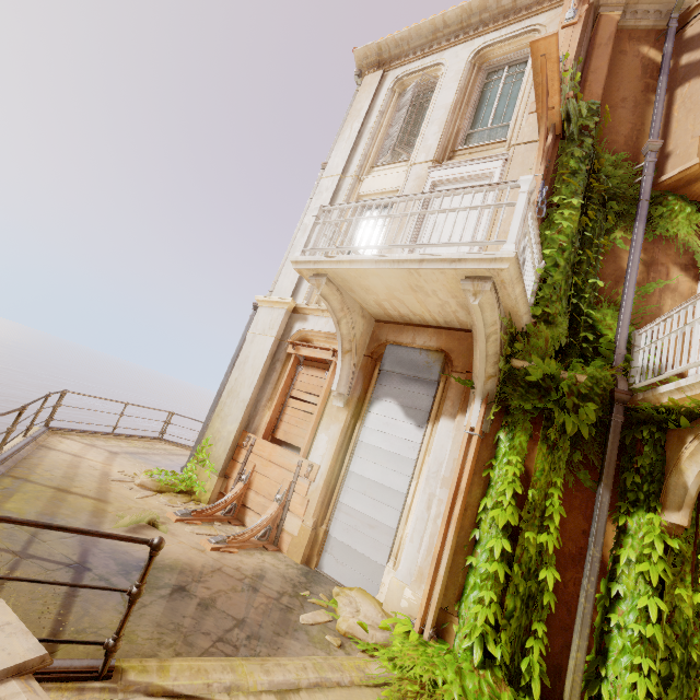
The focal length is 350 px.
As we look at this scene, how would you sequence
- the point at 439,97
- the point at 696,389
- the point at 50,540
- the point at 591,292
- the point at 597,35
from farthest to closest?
the point at 439,97, the point at 597,35, the point at 591,292, the point at 50,540, the point at 696,389

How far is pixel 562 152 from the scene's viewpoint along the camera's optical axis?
6234mm

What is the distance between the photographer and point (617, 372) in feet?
16.4

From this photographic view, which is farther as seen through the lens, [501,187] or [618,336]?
[618,336]

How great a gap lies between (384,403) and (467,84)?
26.2 feet

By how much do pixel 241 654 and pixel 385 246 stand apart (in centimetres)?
499

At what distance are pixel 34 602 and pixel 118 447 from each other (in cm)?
702

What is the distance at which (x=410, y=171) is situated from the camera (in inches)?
322

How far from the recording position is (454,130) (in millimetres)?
8133

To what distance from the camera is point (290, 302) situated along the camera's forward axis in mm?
8055

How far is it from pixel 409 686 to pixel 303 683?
1.23 meters

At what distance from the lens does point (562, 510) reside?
4559 millimetres

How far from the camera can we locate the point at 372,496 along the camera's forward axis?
593cm

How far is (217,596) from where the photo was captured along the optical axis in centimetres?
416

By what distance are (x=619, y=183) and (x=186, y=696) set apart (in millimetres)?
8888

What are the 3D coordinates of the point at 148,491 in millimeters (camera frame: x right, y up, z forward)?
(-3881, -2724, 6730)

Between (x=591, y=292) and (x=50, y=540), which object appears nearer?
(x=50, y=540)

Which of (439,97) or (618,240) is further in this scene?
(439,97)

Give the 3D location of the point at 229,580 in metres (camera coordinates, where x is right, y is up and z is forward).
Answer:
(-1.60, -3.04, 4.62)

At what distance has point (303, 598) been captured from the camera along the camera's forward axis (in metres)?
4.82

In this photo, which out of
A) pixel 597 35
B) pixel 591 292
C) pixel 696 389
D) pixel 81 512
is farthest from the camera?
pixel 597 35

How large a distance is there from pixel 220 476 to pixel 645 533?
7130 millimetres

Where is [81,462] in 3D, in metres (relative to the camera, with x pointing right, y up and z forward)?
(-5.49, -2.29, 7.16)
